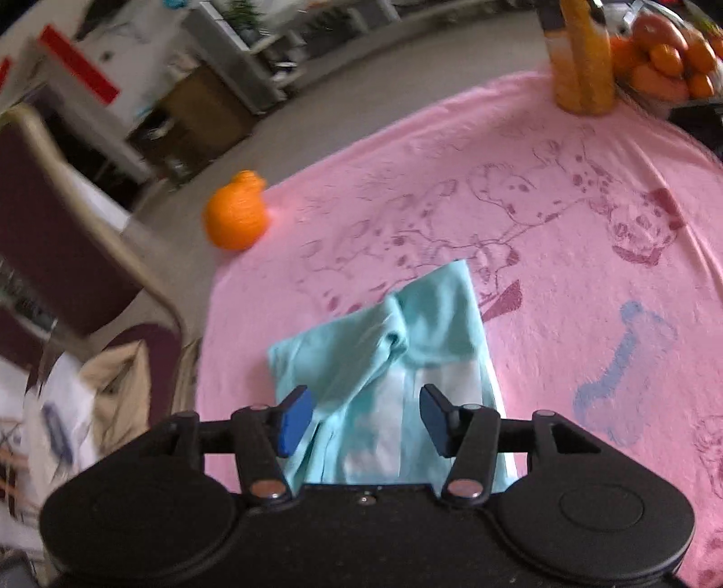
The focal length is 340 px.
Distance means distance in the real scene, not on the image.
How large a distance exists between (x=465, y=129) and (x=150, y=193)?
134.09 inches

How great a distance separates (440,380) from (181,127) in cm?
228.5

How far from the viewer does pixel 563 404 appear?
203 mm

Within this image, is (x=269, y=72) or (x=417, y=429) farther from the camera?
(x=269, y=72)

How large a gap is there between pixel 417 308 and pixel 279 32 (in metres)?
2.076

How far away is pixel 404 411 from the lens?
0.814ft

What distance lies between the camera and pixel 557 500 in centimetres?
4.8

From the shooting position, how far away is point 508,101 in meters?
0.369

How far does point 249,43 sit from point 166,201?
137.2 cm

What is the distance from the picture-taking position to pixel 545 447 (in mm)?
69

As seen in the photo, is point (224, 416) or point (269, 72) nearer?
point (224, 416)

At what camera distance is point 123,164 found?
2.659m

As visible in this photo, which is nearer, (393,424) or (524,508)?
(524,508)

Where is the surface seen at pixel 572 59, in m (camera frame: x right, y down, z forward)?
(0.226, -0.281, 0.240)

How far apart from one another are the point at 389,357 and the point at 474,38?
6.305 feet

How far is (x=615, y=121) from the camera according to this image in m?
0.273

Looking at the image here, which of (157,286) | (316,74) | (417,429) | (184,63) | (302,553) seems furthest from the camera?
(316,74)

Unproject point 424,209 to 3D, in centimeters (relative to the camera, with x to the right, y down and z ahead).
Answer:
(5.9, -11.1, 34.7)

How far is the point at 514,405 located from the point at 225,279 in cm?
42.0

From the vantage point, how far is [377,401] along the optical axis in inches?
10.21

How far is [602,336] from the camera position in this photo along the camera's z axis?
20.8cm

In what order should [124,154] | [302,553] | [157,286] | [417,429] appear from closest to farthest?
[302,553] → [417,429] → [157,286] → [124,154]

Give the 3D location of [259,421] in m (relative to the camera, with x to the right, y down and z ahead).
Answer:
(-0.030, 0.029, 0.085)
